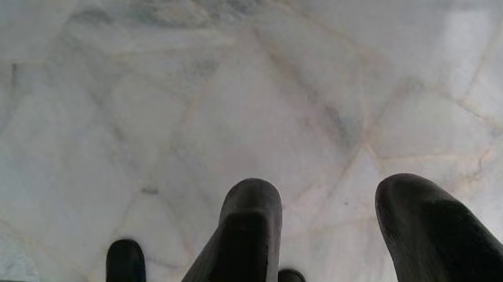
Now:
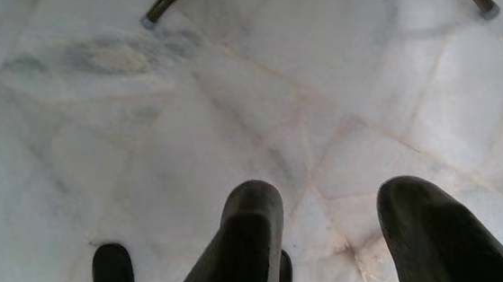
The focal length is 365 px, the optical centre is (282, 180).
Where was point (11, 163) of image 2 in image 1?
[72, 110]
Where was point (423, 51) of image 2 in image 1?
[486, 16]
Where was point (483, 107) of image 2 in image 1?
out of view
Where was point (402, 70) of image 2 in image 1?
[464, 34]
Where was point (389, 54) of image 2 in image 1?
[451, 17]
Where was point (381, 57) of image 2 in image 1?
[442, 21]
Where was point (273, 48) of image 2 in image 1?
[333, 7]
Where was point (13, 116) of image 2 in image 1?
[77, 64]
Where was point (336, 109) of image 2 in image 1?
[394, 69]
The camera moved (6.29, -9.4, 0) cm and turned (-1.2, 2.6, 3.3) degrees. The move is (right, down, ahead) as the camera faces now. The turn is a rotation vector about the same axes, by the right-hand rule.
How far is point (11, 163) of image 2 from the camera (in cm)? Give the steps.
Match in image 1: (72, 110)
Lens distortion: small
Corrected for the turn = (72, 110) rotated by (1.2, -2.6, -3.3) degrees = (44, 113)
Shift in y = 113 − 163 = -50 px
Pixels from centre = 113 − 180 = -67 px
Depth = (focal length × move down − pixels from centre × move ahead) / shift = (365 × (-9.4) − (-67) × 0) / (-50) = (-3431 − 0) / (-50) = -3431 / (-50) = 68.6 cm
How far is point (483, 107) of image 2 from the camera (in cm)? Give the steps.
Match in image 1: out of view, so can't triangulate
Depth ≈ 64.8 cm
